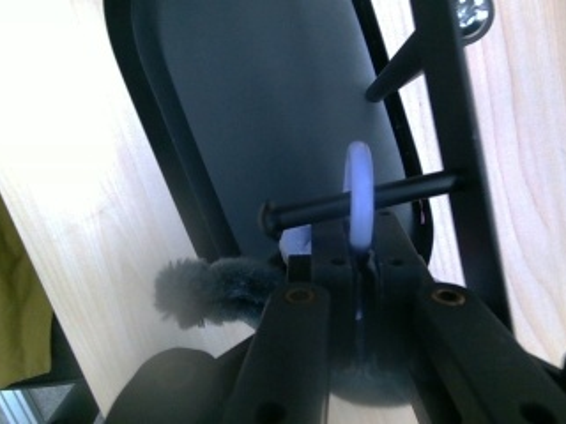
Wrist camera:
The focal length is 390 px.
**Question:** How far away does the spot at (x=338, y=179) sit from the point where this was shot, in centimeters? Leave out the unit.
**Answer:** 26.2

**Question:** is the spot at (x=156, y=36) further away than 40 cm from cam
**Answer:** Nope

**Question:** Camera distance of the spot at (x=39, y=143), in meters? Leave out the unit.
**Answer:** 0.289

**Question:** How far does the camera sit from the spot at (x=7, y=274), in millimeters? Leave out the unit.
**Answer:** 365

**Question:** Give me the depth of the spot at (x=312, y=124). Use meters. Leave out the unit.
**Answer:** 0.257

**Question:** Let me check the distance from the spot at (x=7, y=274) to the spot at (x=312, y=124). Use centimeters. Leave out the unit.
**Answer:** 30.8

